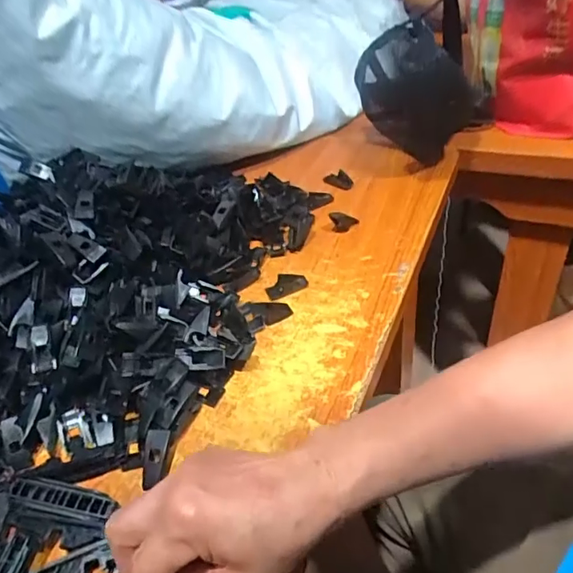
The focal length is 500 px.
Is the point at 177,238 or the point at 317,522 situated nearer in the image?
the point at 317,522

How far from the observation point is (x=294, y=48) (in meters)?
0.78

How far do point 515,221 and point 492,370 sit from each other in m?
0.49

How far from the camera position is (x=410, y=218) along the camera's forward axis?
560 mm

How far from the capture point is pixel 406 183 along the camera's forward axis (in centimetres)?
61.3

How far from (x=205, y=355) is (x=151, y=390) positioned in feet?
0.16

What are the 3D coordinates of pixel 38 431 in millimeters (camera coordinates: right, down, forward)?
(-191, 112, 383)

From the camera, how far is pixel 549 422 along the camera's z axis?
294 millimetres

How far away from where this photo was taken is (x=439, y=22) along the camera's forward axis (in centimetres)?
101.4

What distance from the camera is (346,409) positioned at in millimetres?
385

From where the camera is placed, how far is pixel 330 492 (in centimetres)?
26.7

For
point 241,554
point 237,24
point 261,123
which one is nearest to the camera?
point 241,554

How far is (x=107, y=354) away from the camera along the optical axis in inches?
16.21

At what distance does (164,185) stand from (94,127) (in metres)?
0.10

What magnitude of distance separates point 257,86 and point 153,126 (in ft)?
0.49

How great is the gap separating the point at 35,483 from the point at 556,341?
0.36m

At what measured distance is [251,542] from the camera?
0.25m

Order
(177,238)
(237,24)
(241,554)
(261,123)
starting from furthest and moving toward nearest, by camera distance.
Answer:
1. (237,24)
2. (261,123)
3. (177,238)
4. (241,554)

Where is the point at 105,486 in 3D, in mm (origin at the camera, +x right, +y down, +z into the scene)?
(-133, 146, 364)

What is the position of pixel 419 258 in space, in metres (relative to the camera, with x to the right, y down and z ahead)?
(0.137, -0.028, 0.513)

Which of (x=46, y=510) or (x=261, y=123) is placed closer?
(x=46, y=510)

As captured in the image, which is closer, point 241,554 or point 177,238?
point 241,554

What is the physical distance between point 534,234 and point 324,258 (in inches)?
15.79
